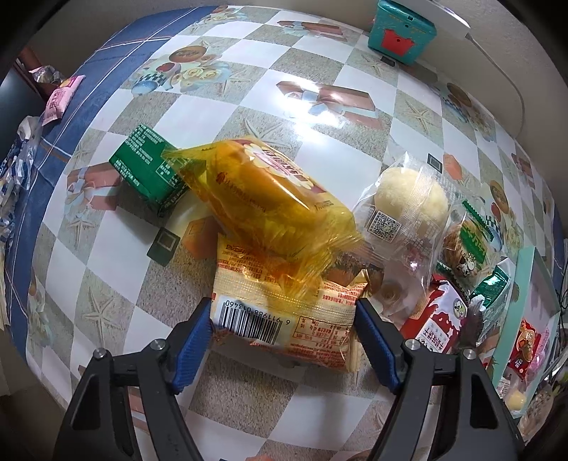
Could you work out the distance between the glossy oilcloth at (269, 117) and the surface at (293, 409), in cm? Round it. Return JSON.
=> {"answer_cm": 23}
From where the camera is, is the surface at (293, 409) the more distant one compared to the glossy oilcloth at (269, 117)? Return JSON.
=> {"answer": false}
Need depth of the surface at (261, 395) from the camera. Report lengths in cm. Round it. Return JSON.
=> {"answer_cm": 13}
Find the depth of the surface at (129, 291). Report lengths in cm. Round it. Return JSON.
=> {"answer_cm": 13}
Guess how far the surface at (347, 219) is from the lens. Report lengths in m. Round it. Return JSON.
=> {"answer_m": 0.11}
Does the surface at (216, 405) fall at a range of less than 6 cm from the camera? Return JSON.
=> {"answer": false}
